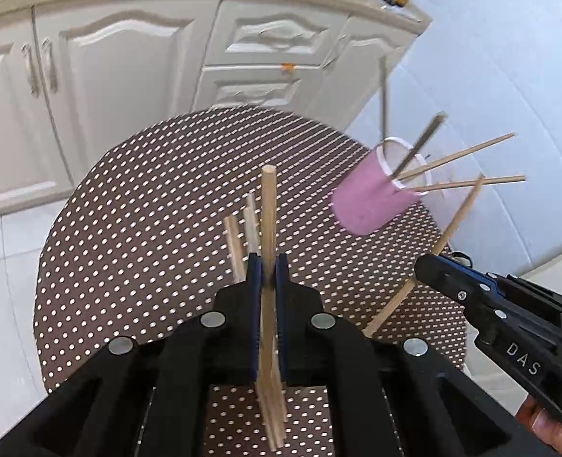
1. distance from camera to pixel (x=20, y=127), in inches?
19.2
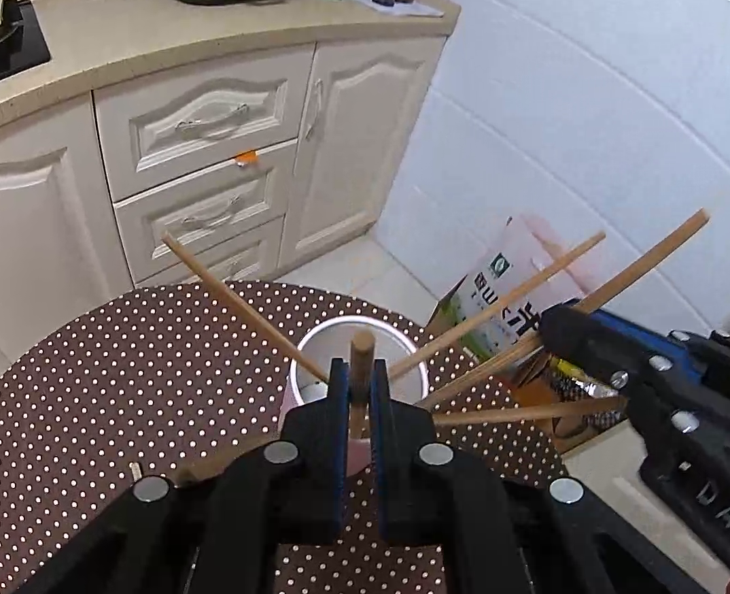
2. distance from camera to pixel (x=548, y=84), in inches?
30.4
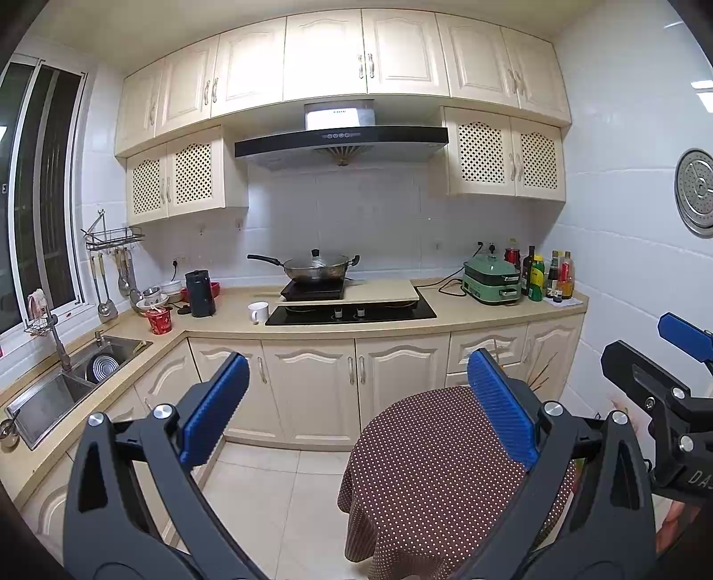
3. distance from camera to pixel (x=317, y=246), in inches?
62.6
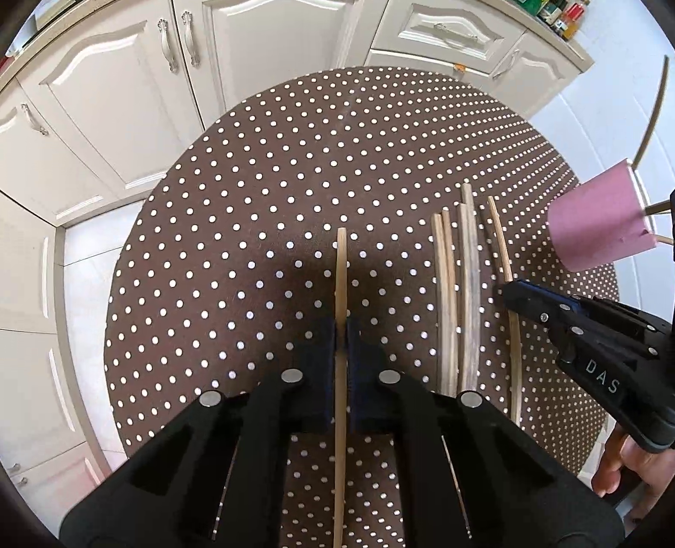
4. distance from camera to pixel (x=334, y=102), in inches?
6.7
